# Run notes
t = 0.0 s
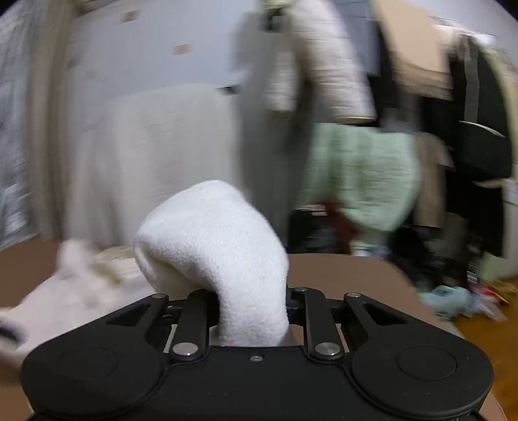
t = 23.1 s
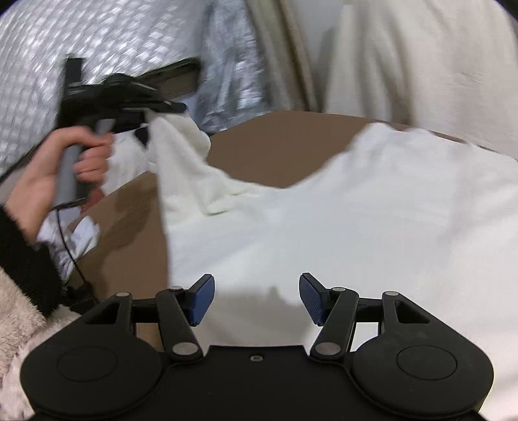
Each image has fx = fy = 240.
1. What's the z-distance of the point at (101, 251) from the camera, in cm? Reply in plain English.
About 41.8 cm from the camera.
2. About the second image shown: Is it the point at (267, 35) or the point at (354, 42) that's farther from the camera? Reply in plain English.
The point at (267, 35), I'd say.
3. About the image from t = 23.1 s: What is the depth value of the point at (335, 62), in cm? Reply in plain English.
I'd say 74.8 cm.
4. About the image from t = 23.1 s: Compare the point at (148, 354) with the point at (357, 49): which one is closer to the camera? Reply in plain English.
The closer one is the point at (148, 354).
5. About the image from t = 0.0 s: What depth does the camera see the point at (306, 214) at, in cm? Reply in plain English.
About 95.7 cm.
